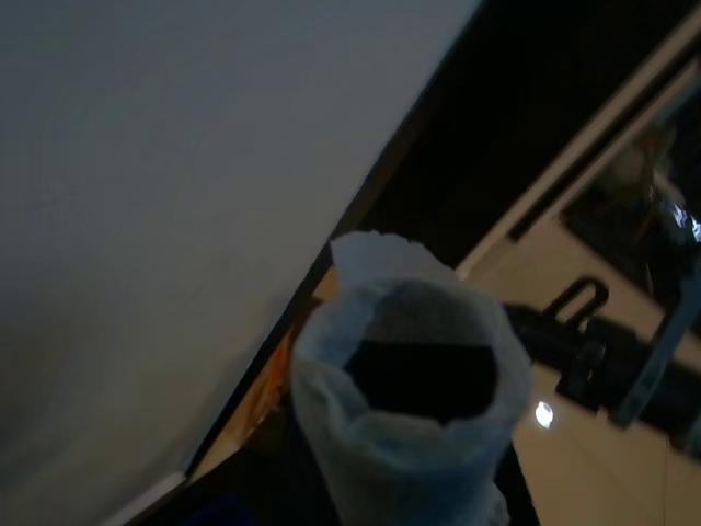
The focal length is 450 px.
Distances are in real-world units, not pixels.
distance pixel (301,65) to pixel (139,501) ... 646 mm
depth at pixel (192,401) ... 432 mm
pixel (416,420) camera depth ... 86 mm
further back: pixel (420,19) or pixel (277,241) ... pixel (277,241)
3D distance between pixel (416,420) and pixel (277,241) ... 232 mm
